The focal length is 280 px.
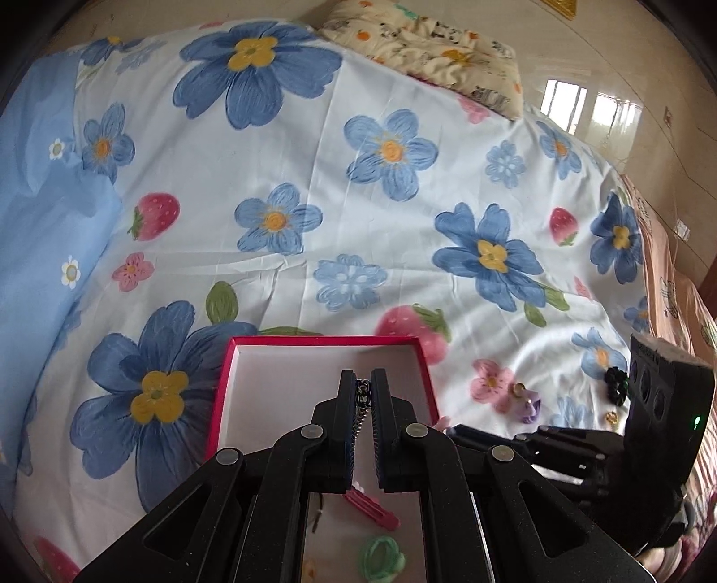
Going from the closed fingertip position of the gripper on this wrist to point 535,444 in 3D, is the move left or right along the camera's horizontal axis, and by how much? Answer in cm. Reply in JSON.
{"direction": "right", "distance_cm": 10.9}

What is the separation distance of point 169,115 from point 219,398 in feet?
1.500

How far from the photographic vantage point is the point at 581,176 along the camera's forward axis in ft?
1.695

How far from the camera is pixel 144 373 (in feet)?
0.814

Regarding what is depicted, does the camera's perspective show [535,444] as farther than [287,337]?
No

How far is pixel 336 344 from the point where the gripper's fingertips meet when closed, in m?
0.180

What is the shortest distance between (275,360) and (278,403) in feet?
0.173

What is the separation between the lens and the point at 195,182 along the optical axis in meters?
0.380

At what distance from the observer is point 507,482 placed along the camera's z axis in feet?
0.166

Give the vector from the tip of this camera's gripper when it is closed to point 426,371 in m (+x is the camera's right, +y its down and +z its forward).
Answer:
(0.067, 0.032, 0.149)

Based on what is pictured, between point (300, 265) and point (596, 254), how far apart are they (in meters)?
0.807

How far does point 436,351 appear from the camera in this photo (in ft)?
1.183

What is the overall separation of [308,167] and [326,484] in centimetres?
45.4

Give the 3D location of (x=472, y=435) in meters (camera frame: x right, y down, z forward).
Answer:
(0.069, 0.080, 0.150)

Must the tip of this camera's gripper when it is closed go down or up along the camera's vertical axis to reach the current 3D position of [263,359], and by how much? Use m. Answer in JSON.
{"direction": "down", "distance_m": 0.025}

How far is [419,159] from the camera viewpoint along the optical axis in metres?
0.449

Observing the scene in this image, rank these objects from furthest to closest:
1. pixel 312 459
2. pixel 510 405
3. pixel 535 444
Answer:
pixel 510 405 → pixel 535 444 → pixel 312 459

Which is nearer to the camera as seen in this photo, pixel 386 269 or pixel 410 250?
pixel 386 269

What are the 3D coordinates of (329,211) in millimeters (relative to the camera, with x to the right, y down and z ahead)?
(-58, -165, 456)

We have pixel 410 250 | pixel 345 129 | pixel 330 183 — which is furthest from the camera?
pixel 410 250

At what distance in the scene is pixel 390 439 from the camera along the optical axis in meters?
0.075

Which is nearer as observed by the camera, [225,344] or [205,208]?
[225,344]

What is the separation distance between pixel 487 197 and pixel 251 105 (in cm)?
49.5

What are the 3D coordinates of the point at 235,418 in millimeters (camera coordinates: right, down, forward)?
(-130, 113, 243)

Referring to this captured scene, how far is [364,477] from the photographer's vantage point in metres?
0.220

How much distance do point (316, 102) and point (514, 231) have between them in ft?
1.667

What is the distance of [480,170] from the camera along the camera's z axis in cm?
48.9
